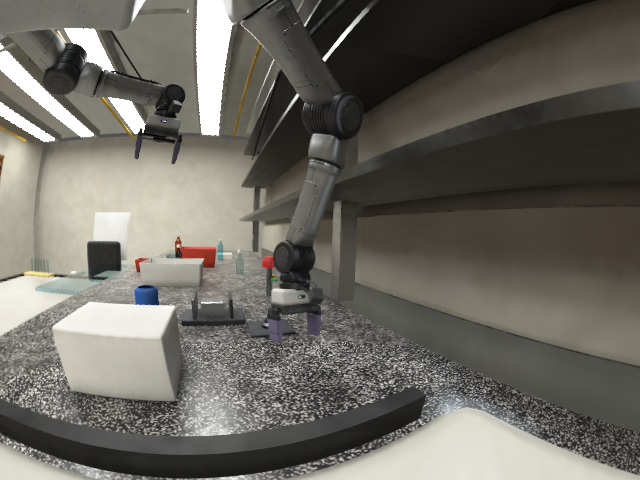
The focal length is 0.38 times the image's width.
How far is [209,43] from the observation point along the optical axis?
177.8 centimetres

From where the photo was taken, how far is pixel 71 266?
360.2 cm

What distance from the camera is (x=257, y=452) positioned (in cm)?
7.6

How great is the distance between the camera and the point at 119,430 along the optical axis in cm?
20.6

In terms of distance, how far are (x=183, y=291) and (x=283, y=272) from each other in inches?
33.83

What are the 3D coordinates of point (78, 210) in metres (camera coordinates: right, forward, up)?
(-5.552, 3.659, 0.678)

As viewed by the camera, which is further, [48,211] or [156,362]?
[48,211]

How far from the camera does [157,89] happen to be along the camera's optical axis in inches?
18.06

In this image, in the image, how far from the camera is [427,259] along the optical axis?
1170 mm

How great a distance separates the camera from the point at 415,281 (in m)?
1.243

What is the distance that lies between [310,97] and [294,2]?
2.201m

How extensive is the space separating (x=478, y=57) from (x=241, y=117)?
4359mm

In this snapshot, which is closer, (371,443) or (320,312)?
(371,443)

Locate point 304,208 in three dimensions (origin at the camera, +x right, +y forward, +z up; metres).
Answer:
(-0.032, 0.510, 0.066)

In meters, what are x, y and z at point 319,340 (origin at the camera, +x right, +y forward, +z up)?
(-0.001, 0.675, -0.293)

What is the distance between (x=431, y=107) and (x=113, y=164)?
6.168 m

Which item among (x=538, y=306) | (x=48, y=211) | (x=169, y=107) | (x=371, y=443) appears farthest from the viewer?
(x=48, y=211)

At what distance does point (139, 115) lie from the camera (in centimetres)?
304.4

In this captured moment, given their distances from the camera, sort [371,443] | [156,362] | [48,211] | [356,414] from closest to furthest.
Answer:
[356,414]
[371,443]
[156,362]
[48,211]

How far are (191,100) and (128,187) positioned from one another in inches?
104.01

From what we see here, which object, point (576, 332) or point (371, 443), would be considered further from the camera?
point (576, 332)

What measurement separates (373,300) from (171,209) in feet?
16.015

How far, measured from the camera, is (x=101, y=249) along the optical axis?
1.896 m
